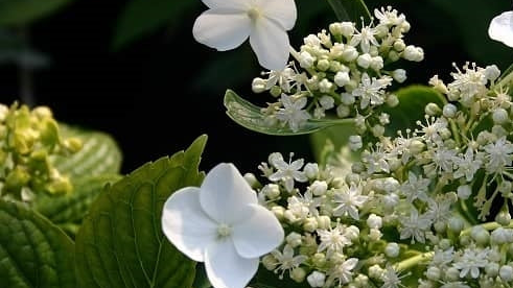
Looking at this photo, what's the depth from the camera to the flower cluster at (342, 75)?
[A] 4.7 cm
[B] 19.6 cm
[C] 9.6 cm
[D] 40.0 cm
D
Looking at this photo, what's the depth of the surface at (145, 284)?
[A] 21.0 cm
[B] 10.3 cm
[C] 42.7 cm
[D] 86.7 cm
C
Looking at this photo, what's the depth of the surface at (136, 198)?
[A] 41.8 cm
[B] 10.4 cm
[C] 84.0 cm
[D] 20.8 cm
A
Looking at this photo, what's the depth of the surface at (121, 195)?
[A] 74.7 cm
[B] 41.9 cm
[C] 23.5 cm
B
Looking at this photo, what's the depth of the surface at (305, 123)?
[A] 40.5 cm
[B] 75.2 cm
A
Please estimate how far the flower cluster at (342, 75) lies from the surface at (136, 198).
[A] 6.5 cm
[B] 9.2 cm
A
